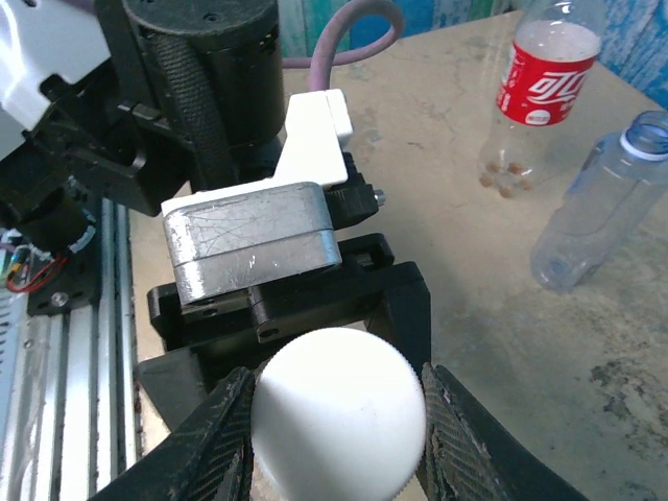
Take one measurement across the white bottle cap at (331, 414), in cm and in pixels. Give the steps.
Real span ~ 3.7 cm
Opposite edges: (253, 414), (425, 414)
Apparent span = 425 - 253 = 172 px
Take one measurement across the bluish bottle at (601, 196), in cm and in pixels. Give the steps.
Real span ~ 5.4 cm
Opposite edges: (575, 179), (639, 221)
Apparent span = sqrt((639 - 575)**2 + (221 - 179)**2) = 77 px
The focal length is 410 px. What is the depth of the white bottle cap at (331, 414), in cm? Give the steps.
Depth = focal length * real span / apparent span = 410 * 3.7 / 172 = 8.8 cm
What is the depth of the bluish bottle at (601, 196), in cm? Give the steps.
Depth = focal length * real span / apparent span = 410 * 5.4 / 77 = 28.8 cm
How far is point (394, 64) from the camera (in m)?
0.651
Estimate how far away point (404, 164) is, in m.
0.515
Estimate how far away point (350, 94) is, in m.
0.609
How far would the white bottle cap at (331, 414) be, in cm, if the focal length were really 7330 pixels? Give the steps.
Depth = focal length * real span / apparent span = 7330 * 3.7 / 172 = 157.7 cm
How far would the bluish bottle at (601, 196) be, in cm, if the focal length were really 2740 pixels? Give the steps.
Depth = focal length * real span / apparent span = 2740 * 5.4 / 77 = 192.2 cm
